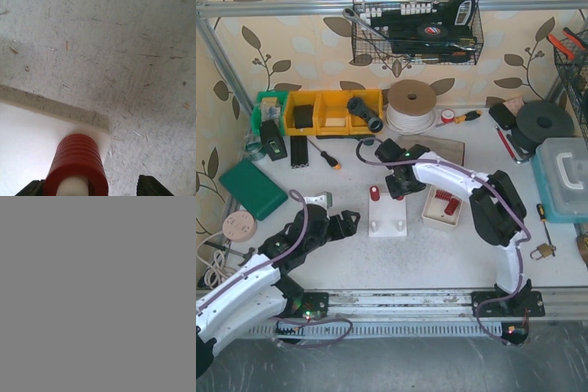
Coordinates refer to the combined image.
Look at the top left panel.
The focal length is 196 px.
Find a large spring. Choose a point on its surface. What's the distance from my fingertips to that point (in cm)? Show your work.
Where the fingertips would meet: at (89, 187), depth ≈ 9.6 cm
Large spring: at (77, 161), depth ≈ 8.5 cm
Forward = object depth - fingertip depth = 8.5 - 9.6 = -1.1 cm
Right of the fingertips ≈ -0.5 cm
Down from the fingertips ≈ -1.5 cm
Straight-line distance = √(forward² + right² + down²) = √((-1.1)² + (-0.5)² + (-1.5)²) = 1.9 cm
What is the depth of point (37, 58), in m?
0.137
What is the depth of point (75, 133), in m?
0.142
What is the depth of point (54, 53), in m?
0.137
